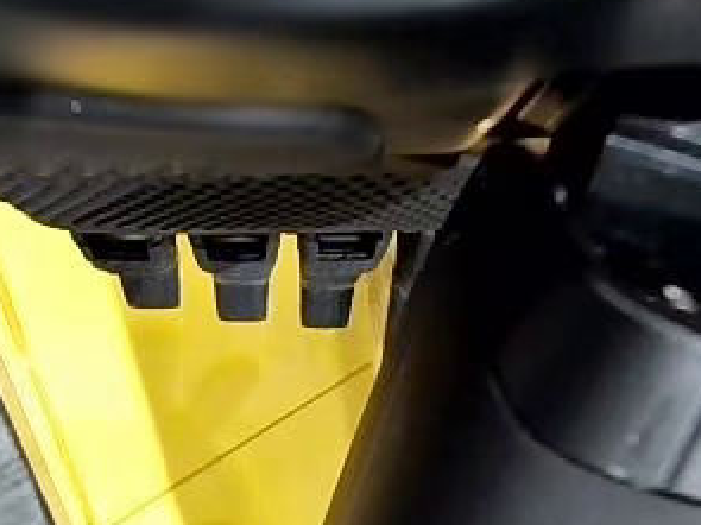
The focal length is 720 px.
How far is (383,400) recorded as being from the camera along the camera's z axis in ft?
0.227

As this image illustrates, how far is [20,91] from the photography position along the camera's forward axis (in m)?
0.057

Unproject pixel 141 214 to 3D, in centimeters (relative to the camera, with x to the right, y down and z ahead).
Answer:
(-2.8, -0.6, 9.6)

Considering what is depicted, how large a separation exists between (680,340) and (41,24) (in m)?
0.050

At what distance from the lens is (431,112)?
0.198 ft

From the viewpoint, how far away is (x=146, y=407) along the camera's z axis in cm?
60.0

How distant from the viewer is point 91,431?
56.6 centimetres

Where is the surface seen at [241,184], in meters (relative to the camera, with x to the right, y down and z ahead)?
(-0.013, -0.009, 0.085)

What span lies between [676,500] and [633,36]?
3.4cm

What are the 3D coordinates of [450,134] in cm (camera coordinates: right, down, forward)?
(0.8, -1.1, 6.4)

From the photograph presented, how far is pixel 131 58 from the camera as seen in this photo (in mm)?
54

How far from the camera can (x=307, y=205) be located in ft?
0.299

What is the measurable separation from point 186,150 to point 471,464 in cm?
3.7

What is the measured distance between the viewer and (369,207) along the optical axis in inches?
3.60

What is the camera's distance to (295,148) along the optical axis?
6.4 centimetres

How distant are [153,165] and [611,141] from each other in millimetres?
40

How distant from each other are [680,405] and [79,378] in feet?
1.838
